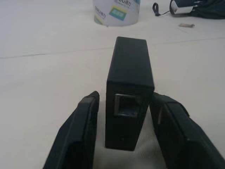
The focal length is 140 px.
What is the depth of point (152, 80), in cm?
7.3
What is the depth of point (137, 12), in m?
0.28
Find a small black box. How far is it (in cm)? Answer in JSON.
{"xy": [129, 90], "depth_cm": 7.1}
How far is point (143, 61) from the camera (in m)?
0.09
